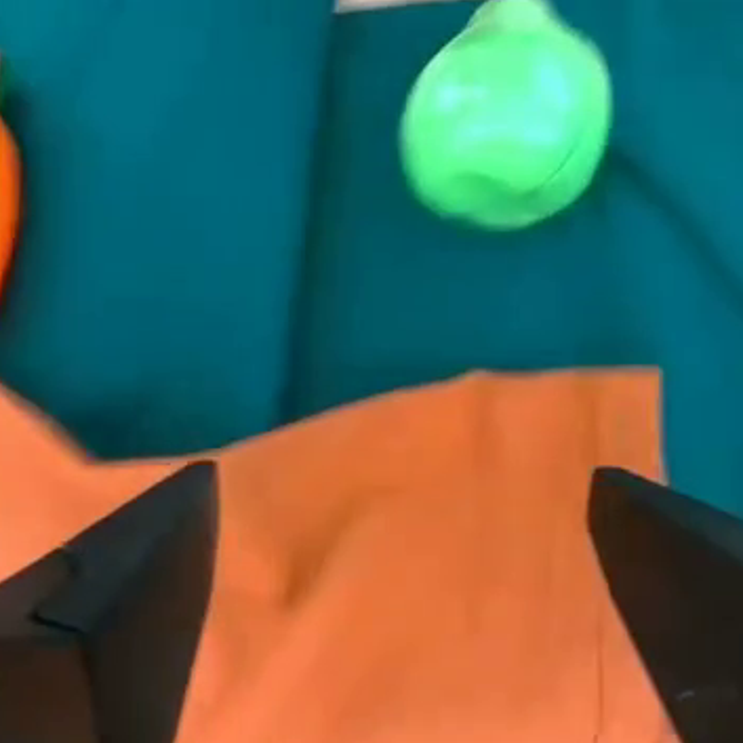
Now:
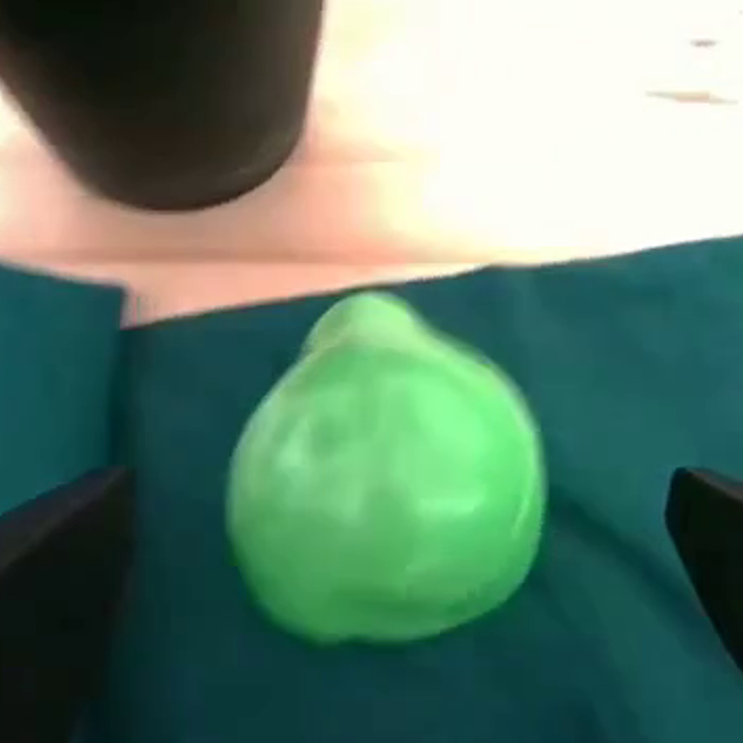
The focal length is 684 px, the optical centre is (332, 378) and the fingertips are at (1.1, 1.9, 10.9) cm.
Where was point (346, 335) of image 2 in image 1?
[493, 19]
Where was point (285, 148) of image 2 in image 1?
out of view
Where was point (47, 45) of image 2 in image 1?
out of view
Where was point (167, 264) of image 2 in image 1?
out of view
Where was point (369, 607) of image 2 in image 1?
[475, 190]
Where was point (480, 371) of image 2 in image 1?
[581, 49]
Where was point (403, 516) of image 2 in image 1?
[505, 134]
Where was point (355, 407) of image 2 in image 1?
[489, 59]
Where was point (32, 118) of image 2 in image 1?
out of view
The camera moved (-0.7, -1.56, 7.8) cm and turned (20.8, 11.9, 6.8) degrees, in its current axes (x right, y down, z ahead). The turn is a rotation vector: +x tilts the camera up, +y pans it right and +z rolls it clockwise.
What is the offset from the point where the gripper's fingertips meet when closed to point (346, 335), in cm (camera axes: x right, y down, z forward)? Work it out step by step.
Same point in image 1: (493, 19)
Lens distortion: too large to triangulate
Estimated depth ≈ 11.6 cm
Right of the camera = (x − centre x) × depth ÷ focal length = (346 − 332) × 11.6 ÷ 684 = 0.2 cm
Down from the camera = (y − centre y) × depth ÷ focal length = (335 − 378) × 11.6 ÷ 684 = -0.7 cm
Offset = (right, down, depth) − fingertips = (0.2, -0.7, 11.6) − (1.1, 1.9, 10.9) = (-0.9, -2.6, 0.7) cm
Between the fingers? no
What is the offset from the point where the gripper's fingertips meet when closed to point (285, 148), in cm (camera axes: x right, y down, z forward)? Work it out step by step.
Same point in image 1: out of view, so can't triangulate
Estimated depth ≈ 15.7 cm
Right of the camera = (x − centre x) × depth ÷ focal length = (285 − 332) × 15.7 ÷ 684 = -1.1 cm
Down from the camera = (y − centre y) × depth ÷ focal length = (148 − 378) × 15.7 ÷ 684 = -5.3 cm
Offset = (right, down, depth) − fingertips = (-1.1, -5.3, 15.7) − (1.1, 1.9, 10.9) = (-2.2, -7.2, 4.8) cm
Between the fingers? no
